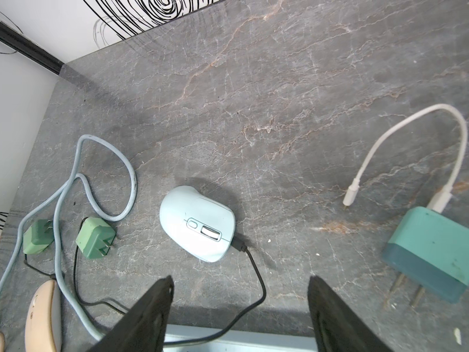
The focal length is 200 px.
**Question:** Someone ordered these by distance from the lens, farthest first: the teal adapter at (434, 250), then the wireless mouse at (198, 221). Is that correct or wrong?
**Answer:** wrong

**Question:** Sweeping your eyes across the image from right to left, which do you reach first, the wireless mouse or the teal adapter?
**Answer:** the teal adapter

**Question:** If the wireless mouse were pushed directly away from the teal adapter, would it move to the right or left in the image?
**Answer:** left

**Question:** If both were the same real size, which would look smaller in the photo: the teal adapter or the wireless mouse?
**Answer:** the wireless mouse

